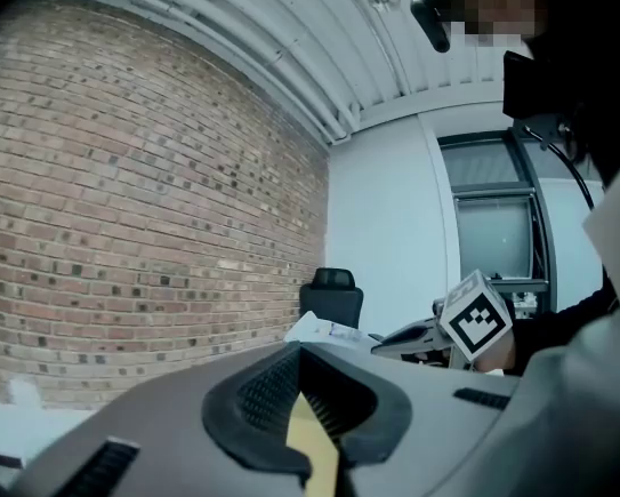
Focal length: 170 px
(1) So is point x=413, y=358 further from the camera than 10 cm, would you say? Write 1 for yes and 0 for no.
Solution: 1
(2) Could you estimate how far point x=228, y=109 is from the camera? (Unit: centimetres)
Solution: ~89.3 cm.
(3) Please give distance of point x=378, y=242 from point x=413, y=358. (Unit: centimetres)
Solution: ~134.0 cm.
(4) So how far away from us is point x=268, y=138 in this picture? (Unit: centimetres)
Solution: ~117.6 cm.
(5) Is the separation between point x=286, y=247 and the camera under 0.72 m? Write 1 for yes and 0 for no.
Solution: 0
